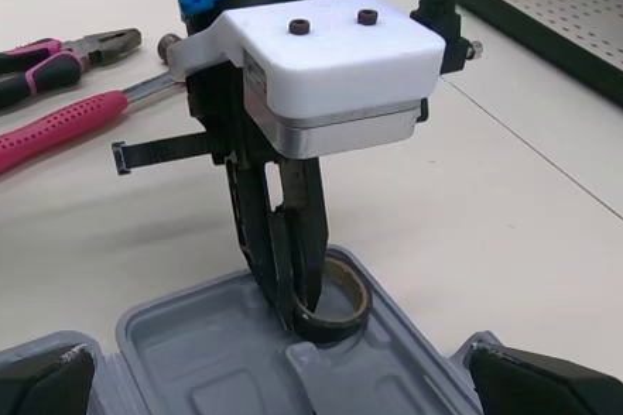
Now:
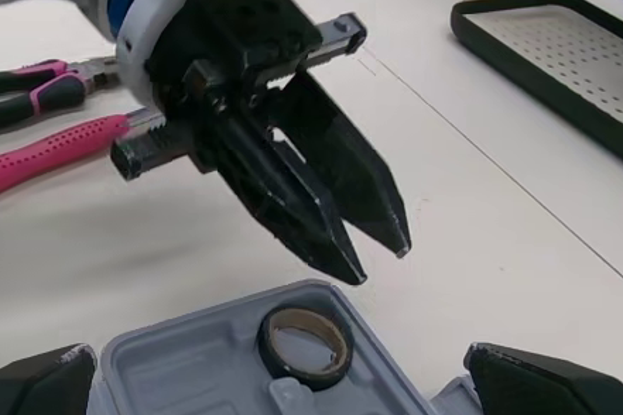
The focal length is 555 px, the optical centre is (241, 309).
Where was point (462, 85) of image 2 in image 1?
hidden
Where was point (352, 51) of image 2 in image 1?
moved
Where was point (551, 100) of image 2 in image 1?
[555, 57]
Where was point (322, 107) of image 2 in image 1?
moved
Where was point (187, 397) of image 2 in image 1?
[203, 366]
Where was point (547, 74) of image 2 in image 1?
[550, 29]
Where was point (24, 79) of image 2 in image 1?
[19, 60]
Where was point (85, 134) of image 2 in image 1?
[83, 112]
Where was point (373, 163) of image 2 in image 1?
moved
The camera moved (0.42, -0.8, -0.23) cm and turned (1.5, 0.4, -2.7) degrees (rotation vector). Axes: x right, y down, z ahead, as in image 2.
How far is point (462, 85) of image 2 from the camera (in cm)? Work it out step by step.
Match in image 1: hidden, so can't triangulate
Estimated depth ≈ 46.2 cm
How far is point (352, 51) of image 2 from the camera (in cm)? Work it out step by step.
Match in image 1: it moved, so can't triangulate
Estimated depth ≈ 21.3 cm
